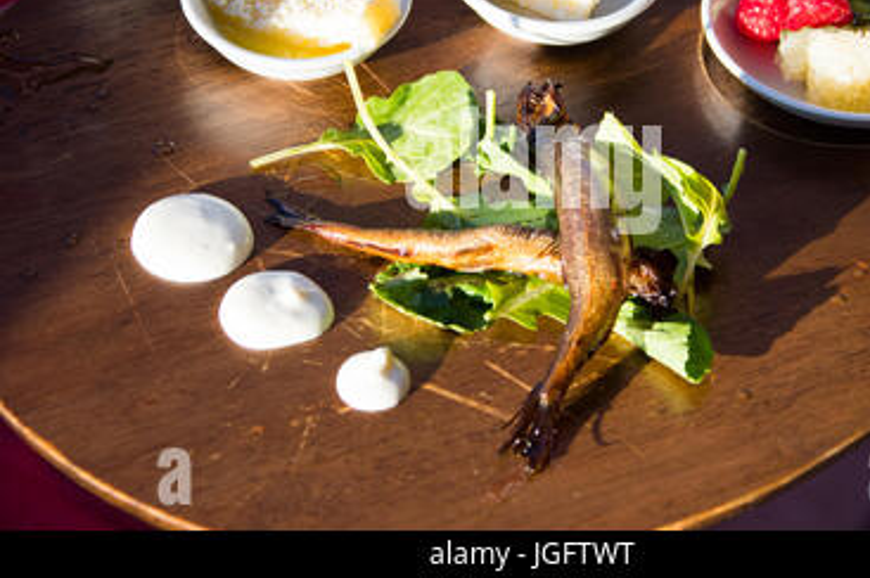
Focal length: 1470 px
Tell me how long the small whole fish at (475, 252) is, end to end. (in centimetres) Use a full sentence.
Measured end to end, the small whole fish at (475, 252) is approximately 11.1 cm.
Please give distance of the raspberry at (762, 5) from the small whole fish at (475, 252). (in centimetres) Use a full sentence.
The vector from the raspberry at (762, 5) to the small whole fish at (475, 252) has a length of 13.6 cm.
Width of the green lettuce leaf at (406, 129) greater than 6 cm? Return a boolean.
false
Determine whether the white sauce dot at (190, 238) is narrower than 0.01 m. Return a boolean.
false
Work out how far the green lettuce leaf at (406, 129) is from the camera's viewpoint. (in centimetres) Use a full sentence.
The range from the camera to the green lettuce leaf at (406, 129) is 44.3 cm.
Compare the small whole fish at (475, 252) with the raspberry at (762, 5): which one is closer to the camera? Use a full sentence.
Between the small whole fish at (475, 252) and the raspberry at (762, 5), the one closer to the camera is the small whole fish.
